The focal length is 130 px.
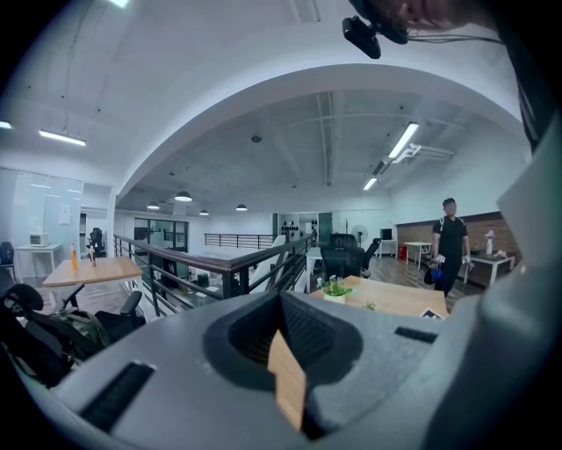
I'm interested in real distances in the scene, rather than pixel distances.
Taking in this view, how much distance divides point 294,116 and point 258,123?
76.5cm

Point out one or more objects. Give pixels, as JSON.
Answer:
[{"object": "person", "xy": [450, 246]}]

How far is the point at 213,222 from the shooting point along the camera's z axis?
17.947ft

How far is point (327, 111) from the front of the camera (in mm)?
1948

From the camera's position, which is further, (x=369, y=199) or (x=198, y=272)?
(x=198, y=272)

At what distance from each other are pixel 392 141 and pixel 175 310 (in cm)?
493.0

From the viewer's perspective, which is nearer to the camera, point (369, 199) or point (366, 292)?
point (366, 292)

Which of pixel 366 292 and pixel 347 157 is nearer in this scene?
pixel 366 292

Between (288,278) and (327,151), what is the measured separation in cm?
334.1

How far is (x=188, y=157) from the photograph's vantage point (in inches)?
125.34

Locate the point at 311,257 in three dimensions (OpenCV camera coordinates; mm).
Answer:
(567, 581, 2294)

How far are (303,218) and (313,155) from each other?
91.55 inches

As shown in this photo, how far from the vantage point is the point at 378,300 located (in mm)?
641

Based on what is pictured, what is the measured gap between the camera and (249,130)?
257.0cm

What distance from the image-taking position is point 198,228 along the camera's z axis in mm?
5301

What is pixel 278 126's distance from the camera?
8.073 feet

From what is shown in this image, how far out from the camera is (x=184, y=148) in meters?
2.790

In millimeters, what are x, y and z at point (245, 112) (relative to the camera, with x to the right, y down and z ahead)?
(-271, -897, 849)
